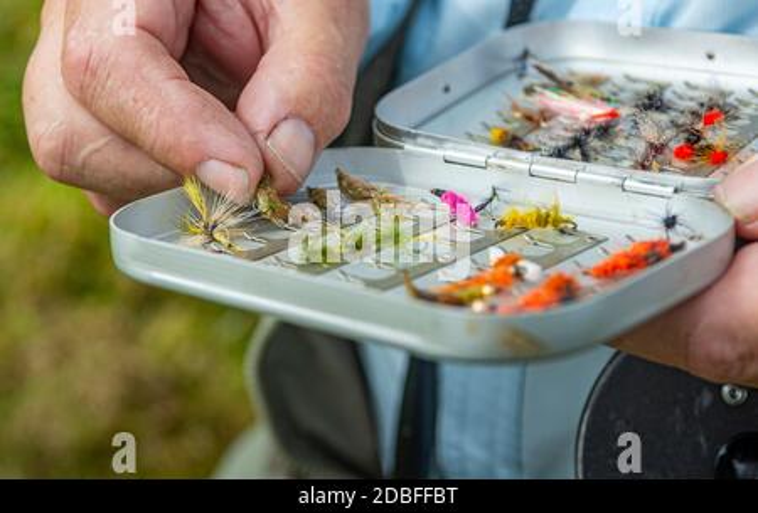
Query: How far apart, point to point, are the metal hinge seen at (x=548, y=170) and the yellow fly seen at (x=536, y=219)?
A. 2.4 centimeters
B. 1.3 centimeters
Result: A.
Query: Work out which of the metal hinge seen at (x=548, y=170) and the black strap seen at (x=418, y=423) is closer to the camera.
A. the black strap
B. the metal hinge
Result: B.
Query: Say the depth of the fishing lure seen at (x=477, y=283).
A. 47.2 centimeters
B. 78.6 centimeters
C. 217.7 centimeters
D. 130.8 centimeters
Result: A.
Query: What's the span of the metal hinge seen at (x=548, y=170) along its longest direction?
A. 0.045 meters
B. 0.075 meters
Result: B.
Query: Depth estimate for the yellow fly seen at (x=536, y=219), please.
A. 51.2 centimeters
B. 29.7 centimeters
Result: A.
